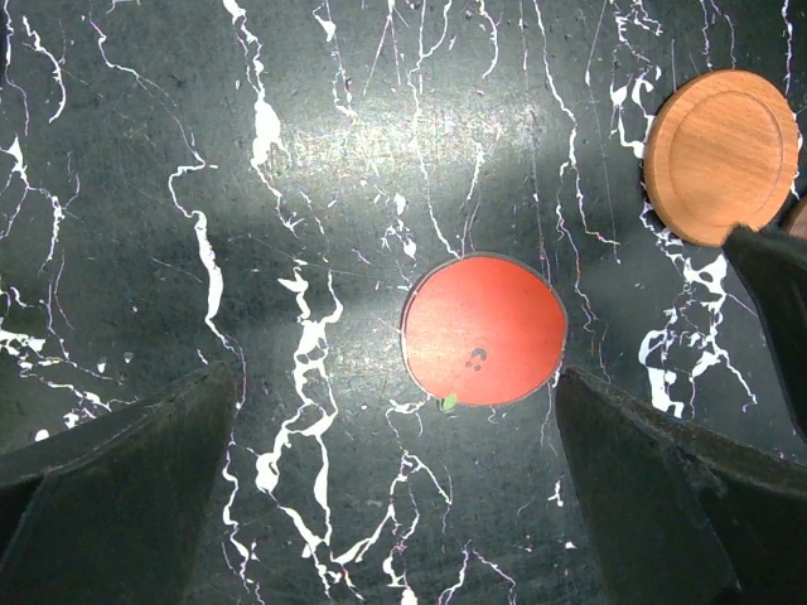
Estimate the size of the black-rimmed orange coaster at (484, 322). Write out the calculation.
Physical size ≈ 8.7 cm
Opposite edges: (402, 330), (565, 330)
Size in pixels = 565 − 402 = 163 px
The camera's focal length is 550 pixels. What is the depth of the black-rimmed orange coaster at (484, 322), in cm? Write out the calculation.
Depth = focal length × physical size ÷ size in pixels = 550 × 8.7 ÷ 163 = 29.4 cm
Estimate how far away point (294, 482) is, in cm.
27.4
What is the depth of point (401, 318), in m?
0.270
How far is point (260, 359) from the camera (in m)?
0.259
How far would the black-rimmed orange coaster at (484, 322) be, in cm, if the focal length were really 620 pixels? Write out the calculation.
Depth = focal length × physical size ÷ size in pixels = 620 × 8.7 ÷ 163 = 33.1 cm
